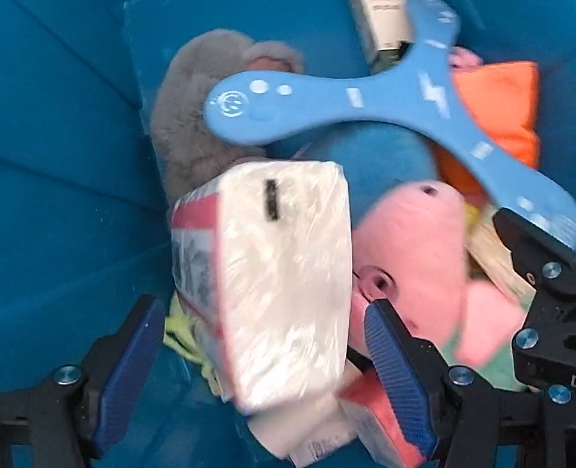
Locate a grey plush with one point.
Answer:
(191,109)

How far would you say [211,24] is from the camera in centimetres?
27.1

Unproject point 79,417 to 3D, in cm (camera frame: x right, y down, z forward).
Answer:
(-4.1, 3.8, 5.8)

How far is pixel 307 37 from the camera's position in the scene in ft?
0.903

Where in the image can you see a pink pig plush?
[411,246]

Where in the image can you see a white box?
(381, 2)

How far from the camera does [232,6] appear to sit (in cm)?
27.2

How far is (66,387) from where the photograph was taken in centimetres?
6.2

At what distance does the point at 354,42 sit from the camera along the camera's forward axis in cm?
27.8

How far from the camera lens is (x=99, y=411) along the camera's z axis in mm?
61

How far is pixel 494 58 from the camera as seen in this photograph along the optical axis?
230 mm

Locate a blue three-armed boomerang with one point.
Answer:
(387, 103)

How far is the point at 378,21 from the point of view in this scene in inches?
9.85
